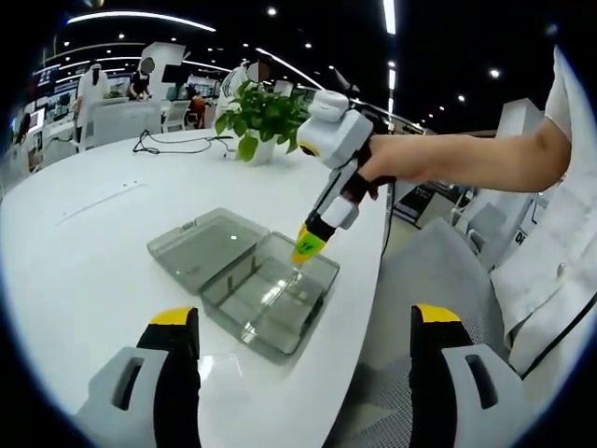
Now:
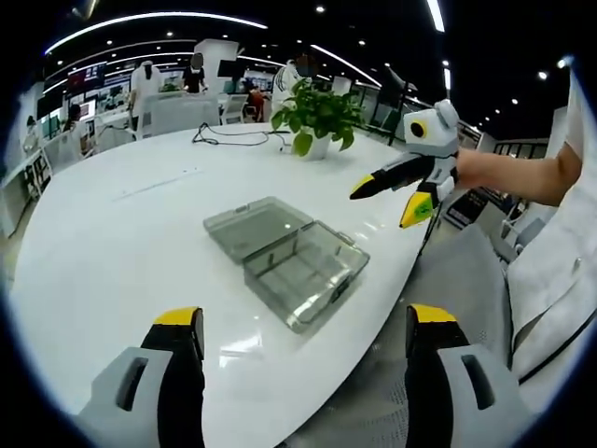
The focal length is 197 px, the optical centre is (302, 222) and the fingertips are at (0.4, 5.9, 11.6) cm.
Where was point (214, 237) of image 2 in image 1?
[161, 262]
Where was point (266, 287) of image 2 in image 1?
[230, 318]
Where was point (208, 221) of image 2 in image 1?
[153, 244]
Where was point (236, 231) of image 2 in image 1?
[185, 253]
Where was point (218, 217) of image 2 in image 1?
[164, 237]
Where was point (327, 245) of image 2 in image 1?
[290, 259]
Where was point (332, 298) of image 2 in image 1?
[309, 318]
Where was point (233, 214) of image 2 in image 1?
[180, 232]
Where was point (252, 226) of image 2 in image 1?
[202, 244]
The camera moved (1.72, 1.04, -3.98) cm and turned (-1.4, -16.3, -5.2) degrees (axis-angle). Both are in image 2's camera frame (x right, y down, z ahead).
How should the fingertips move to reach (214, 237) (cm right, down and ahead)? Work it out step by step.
Same point in image 1: (161, 262)
Lens distortion: too large to triangulate
Depth by eye: about 28.0 cm
Right of the camera: about -13.5 cm
Down from the camera: about 2.2 cm
From the fingertips = (right, down, depth) - fingertips = (-13.5, 2.2, 28.0) - (0.4, 5.9, 11.6) = (-13.9, -3.7, 16.4) cm
If I closed now, would that point be between the fingertips? no
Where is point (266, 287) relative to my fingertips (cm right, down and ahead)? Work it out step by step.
Same point in image 1: (230, 318)
Lens distortion: too large to triangulate
Depth by eye: about 22.0 cm
Right of the camera: about -4.2 cm
Down from the camera: about 7.6 cm
From the fingertips = (right, down, depth) - fingertips = (-4.2, 7.6, 22.0) - (0.4, 5.9, 11.6) = (-4.6, 1.7, 10.4) cm
If I closed now, would that point be between the fingertips? no
